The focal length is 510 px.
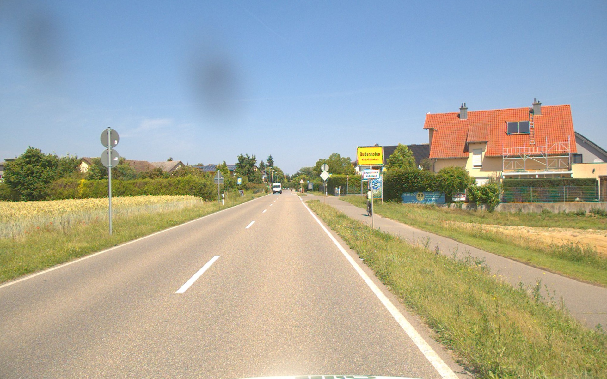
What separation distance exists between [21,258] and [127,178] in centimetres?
5323

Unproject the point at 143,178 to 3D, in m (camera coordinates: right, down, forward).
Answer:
(-20.28, -0.95, 62.76)

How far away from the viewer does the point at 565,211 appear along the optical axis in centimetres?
4212

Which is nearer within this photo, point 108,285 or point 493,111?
point 108,285

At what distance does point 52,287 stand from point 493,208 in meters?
40.1

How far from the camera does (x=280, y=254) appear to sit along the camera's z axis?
11999mm

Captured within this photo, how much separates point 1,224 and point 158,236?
4.89 m

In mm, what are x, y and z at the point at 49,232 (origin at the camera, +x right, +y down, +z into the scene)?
(-8231, 1389, 16241)

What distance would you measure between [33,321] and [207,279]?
116 inches

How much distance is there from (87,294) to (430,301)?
16.6 feet

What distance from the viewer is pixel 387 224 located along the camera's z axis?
27.4 meters

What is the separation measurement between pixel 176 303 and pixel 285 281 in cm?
213

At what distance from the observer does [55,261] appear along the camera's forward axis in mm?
10976

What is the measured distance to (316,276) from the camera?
29.6 feet

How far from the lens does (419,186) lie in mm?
46261

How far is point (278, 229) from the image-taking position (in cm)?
1920

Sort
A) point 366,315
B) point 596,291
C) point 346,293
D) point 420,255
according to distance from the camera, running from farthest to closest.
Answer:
point 420,255 → point 596,291 → point 346,293 → point 366,315

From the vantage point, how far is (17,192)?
212ft

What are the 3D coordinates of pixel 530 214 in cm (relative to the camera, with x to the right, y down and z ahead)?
(1847, 221, 4251)

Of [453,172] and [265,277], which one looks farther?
[453,172]

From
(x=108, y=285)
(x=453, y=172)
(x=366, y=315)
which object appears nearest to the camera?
(x=366, y=315)

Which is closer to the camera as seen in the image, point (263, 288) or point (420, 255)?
point (263, 288)

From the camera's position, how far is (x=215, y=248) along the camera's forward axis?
1308 cm
